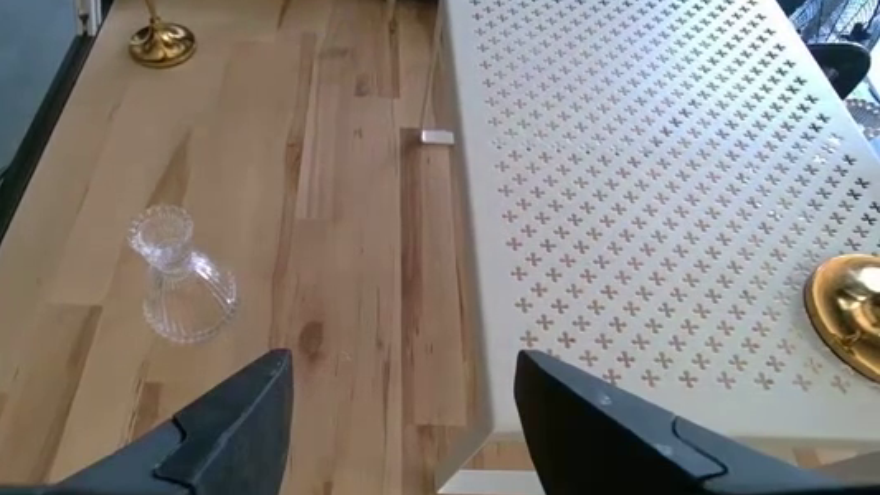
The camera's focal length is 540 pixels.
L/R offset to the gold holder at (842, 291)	Right 204 mm.
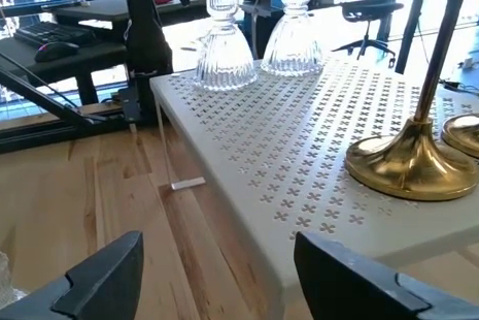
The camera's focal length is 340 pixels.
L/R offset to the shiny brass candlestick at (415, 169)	Right 108 mm.
